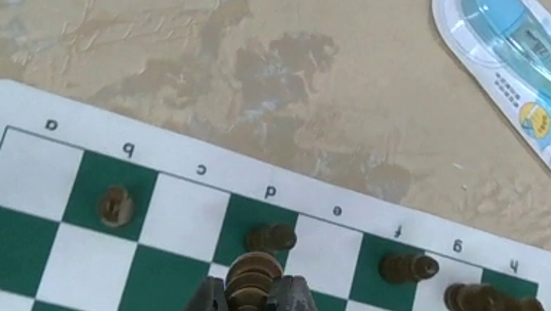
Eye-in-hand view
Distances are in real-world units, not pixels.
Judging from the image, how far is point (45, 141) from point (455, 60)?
about 9 in

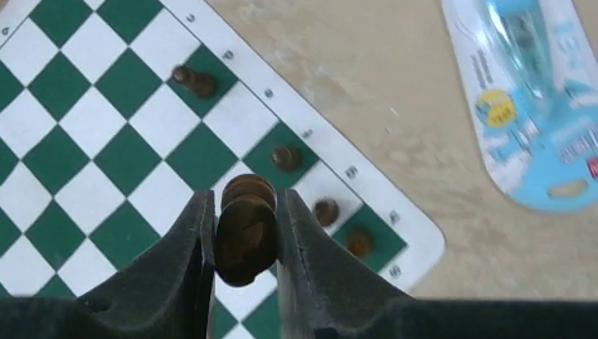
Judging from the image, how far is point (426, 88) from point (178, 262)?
about 11 in

